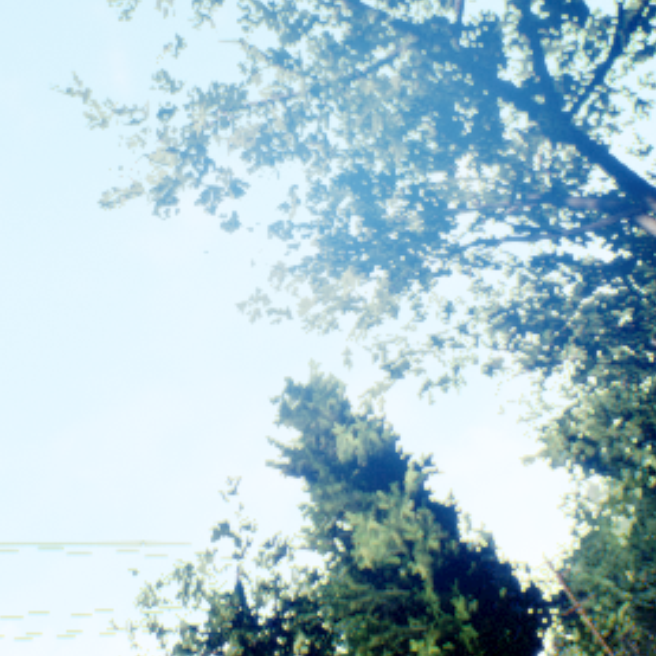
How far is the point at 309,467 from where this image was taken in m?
26.5

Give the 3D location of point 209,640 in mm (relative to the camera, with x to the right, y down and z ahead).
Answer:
(-7535, 18532, 47293)

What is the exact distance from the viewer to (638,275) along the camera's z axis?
1034 inches

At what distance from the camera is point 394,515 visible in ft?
76.7

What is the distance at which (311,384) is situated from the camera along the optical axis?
27.1m

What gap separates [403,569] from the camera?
2305cm

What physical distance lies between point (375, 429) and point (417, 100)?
12562 millimetres

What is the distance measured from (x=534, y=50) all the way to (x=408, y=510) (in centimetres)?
1316

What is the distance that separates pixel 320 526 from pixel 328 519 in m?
1.17

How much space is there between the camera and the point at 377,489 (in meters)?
25.3

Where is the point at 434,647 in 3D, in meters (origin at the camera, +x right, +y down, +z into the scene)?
(2.63, 8.43, 21.98)

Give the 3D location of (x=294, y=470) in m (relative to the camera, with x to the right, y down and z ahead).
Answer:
(-1.35, 4.72, 26.71)

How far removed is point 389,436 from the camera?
27711 mm

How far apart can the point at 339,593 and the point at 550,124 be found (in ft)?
51.6

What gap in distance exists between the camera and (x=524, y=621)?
22.8 meters

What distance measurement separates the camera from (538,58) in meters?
17.7

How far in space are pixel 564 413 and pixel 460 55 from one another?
3370 cm
